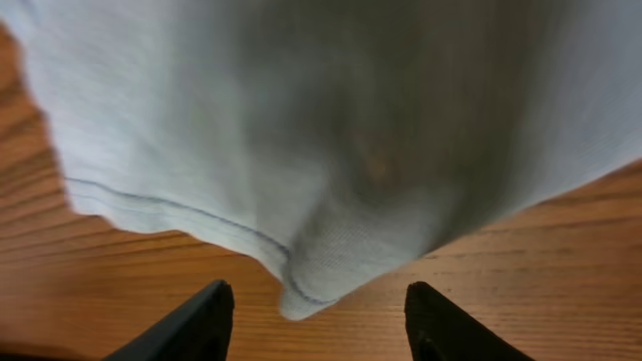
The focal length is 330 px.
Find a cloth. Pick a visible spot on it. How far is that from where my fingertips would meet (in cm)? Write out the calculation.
Where the fingertips would meet: at (317, 298), depth ≈ 9.5 cm
Cloth: at (322, 131), depth ≈ 8.5 cm
Ahead = object depth − fingertip depth = 8.5 − 9.5 = -1.0 cm
Right of the fingertips ≈ 0.1 cm
Down from the fingertips ≈ -4.7 cm
Straight-line distance = √(ahead² + right² + down²) = √((-1.0)² + 0.1² + (-4.7)²) = 4.8 cm
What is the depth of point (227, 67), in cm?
8.1
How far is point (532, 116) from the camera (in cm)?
7.0
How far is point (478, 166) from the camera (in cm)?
7.8
